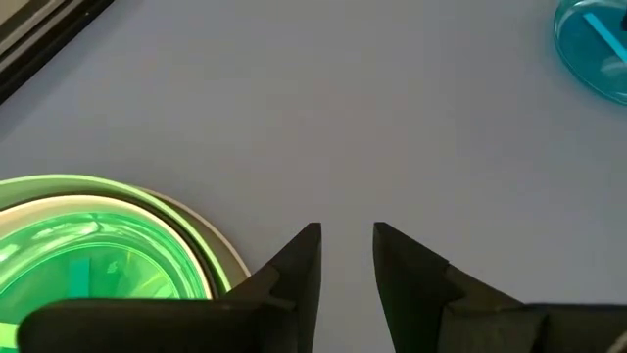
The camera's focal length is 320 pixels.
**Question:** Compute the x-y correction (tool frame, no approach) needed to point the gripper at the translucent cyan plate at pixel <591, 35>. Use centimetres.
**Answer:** right by 27.7 centimeters / up by 8.5 centimeters

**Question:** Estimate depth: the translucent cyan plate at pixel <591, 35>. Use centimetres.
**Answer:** 32.9 centimeters

